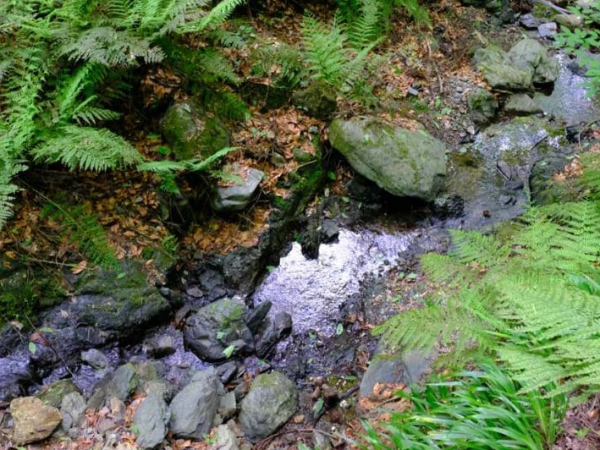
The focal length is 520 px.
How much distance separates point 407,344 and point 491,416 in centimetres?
112

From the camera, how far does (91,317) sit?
4.11 meters

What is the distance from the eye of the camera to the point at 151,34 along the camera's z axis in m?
4.25

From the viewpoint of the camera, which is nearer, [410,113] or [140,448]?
[140,448]

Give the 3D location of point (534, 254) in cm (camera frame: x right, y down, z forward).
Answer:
(128, 16, 290)

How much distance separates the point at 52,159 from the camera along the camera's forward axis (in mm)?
3823

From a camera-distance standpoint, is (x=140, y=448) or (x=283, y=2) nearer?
(x=140, y=448)

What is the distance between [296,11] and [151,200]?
2996 millimetres

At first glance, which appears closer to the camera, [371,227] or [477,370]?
[477,370]

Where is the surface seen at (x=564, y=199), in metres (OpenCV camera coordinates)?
(2.22, -0.22, 4.42)

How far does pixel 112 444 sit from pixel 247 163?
253cm

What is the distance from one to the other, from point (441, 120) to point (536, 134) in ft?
3.38

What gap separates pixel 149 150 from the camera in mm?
4518

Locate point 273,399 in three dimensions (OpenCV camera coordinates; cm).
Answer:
(-19, 124, 375)

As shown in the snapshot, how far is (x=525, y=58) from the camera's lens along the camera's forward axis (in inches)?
253

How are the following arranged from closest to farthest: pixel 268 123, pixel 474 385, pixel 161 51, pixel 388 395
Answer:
pixel 474 385, pixel 388 395, pixel 161 51, pixel 268 123

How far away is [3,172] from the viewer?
3691 millimetres

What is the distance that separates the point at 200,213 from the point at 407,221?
2.00 metres

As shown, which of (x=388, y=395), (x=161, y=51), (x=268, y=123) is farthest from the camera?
(x=268, y=123)

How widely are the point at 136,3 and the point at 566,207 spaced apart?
12.0ft

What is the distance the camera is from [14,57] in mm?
4081

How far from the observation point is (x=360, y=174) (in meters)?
5.14

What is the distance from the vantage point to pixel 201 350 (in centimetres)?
414
